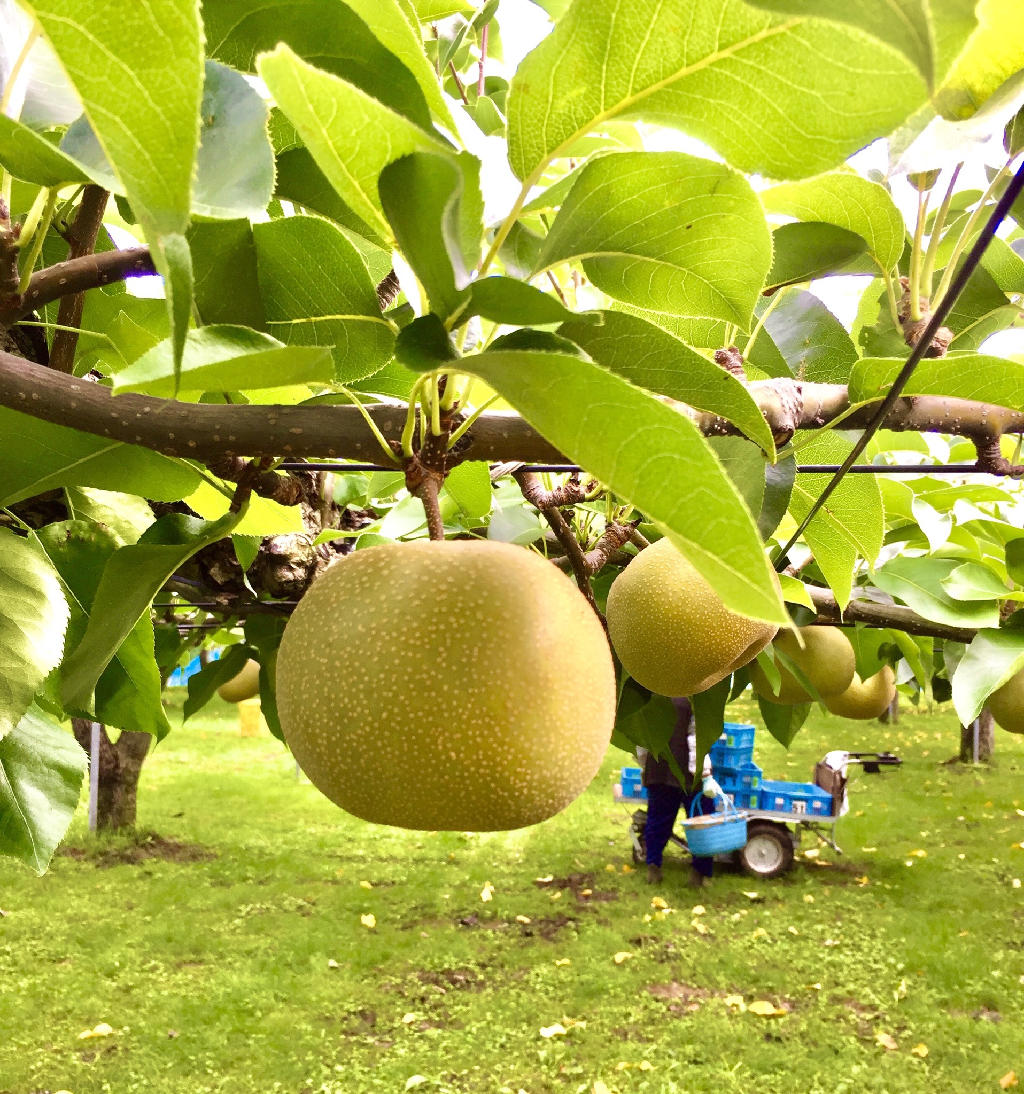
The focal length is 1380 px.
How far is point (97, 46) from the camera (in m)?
0.596
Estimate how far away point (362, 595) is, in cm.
66.3
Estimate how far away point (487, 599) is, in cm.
66.0
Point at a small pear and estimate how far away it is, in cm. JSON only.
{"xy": [677, 626], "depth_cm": 77.5}
